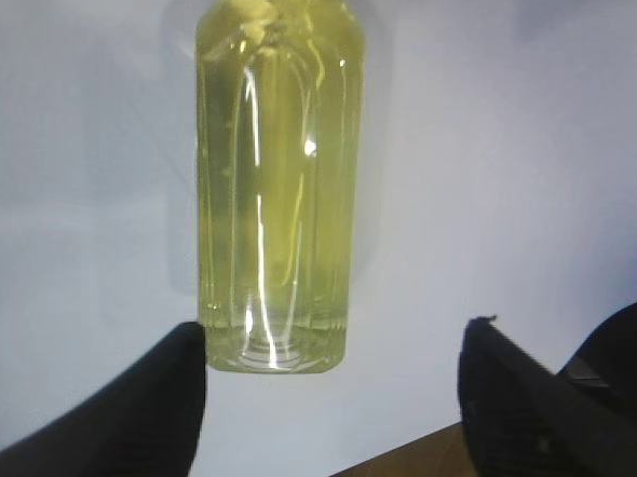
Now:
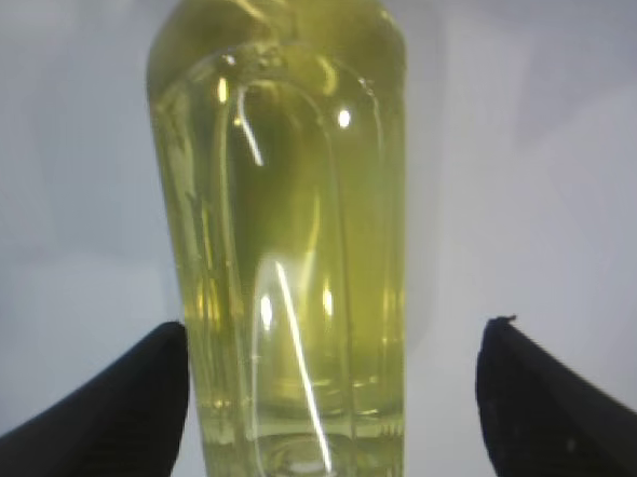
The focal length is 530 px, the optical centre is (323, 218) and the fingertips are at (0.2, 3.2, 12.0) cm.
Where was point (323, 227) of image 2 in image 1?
[302, 169]
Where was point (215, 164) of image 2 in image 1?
[233, 103]
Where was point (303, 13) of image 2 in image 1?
[301, 10]
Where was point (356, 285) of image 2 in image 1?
[321, 218]
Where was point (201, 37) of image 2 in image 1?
[234, 17]
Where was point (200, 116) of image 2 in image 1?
[229, 68]
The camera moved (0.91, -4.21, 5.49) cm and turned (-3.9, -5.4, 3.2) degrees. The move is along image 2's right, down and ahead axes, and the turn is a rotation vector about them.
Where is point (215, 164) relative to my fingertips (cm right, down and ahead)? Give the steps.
In image 1: (233, 103)
Lens distortion: small
With the camera's turn undone = (233, 103) rotated by (3.9, 5.4, -3.2) degrees = (275, 70)
Disparity in y = 70 - 164 = -94 px
Pixels from centre = 70 - 218 = -148 px
Depth = (focal length × move down - pixels from centre × move ahead) / disparity = (530 × (-4.21) - (-148) × 5.49) / (-94) = (-2231.3 - (-812.52)) / (-94) = -1418.78 / (-94) = 15.1 cm
Right of the camera = (x - centre x) × depth / focal length = (215 - 323) × 15.1 / 530 = -3.1 cm
Down from the camera = (y - centre y) × depth / focal length = (164 - 218) × 15.1 / 530 = -1.5 cm
From the fingertips = (right, down, depth) - fingertips = (-3.1, -1.5, 15.1) - (0.2, 3.2, 12.0) = (-3.3, -4.7, 3.1) cm
Is that point where the fingertips would close? no
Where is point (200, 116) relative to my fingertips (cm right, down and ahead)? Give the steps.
In image 1: (229, 68)
Lens distortion: small
With the camera's turn undone = (229, 68) rotated by (3.9, 5.4, -3.2) degrees = (269, 35)
Disparity in y = 35 - 116 = -81 px
Pixels from centre = 35 - 218 = -183 px
Depth = (focal length × move down - pixels from centre × move ahead) / disparity = (530 × (-4.21) - (-183) × 5.49) / (-81) = (-2231.3 - (-1004.67)) / (-81) = -1226.63 / (-81) = 15.1 cm
Right of the camera = (x - centre x) × depth / focal length = (200 - 323) × 15.1 / 530 = -3.5 cm
Down from the camera = (y - centre y) × depth / focal length = (116 - 218) × 15.1 / 530 = -2.9 cm
From the fingertips = (right, down, depth) - fingertips = (-3.5, -2.9, 15.1) - (0.2, 3.2, 12.0) = (-3.7, -6.1, 3.1) cm
Is that point where the fingertips would close? no
